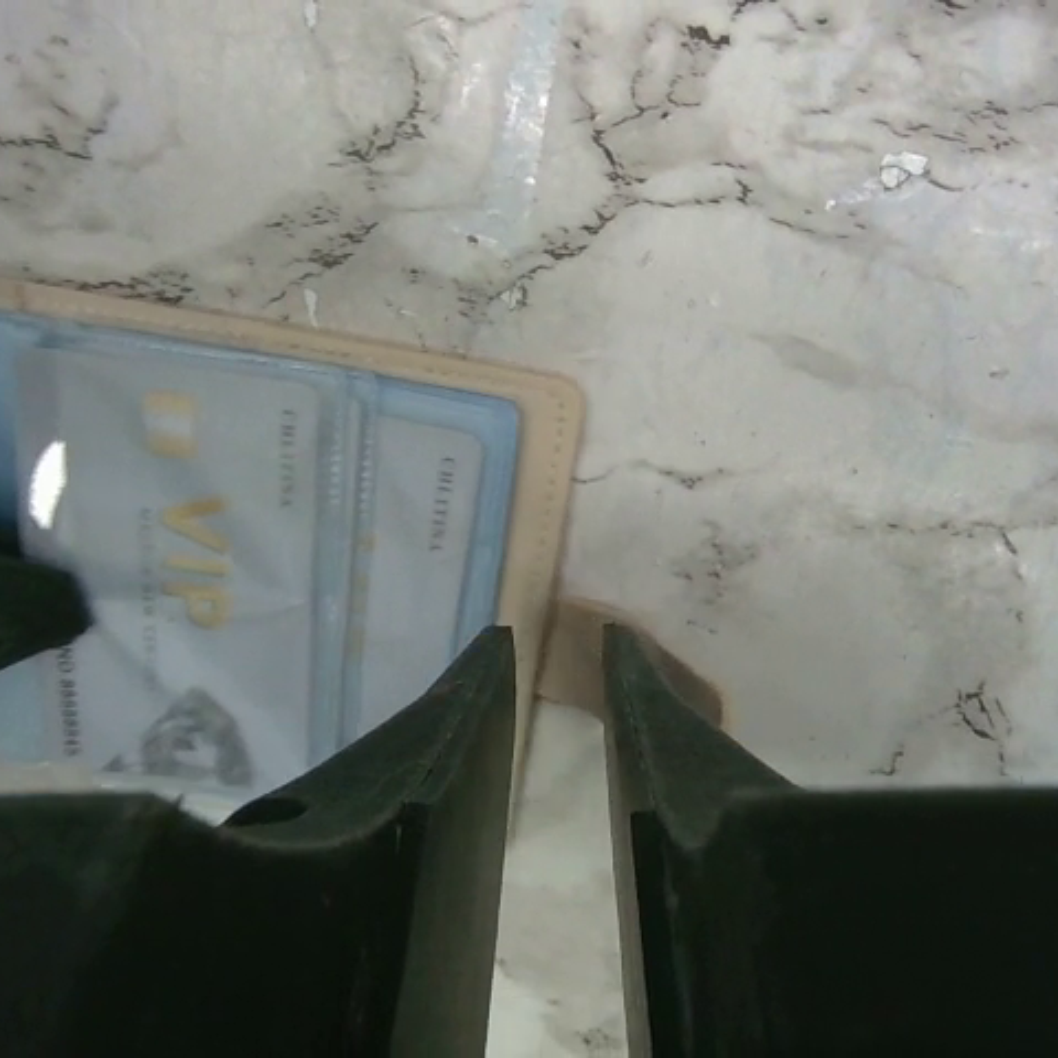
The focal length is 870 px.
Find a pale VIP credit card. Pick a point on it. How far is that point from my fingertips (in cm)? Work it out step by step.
Where the fingertips would meet: at (556, 648), depth ~ 14.9 cm
Pale VIP credit card: at (181, 505), depth ~ 16.1 cm
Forward = object depth - fingertip depth = 16.1 - 14.9 = 1.2 cm
Right of the fingertips ~ -7.1 cm
Down from the fingertips ~ -2.5 cm
Straight-line distance = sqrt(forward**2 + right**2 + down**2) = sqrt(1.2**2 + (-7.1)**2 + (-2.5)**2) = 7.6 cm
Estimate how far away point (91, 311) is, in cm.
15.6
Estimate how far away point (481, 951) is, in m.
0.108
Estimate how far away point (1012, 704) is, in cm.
16.9
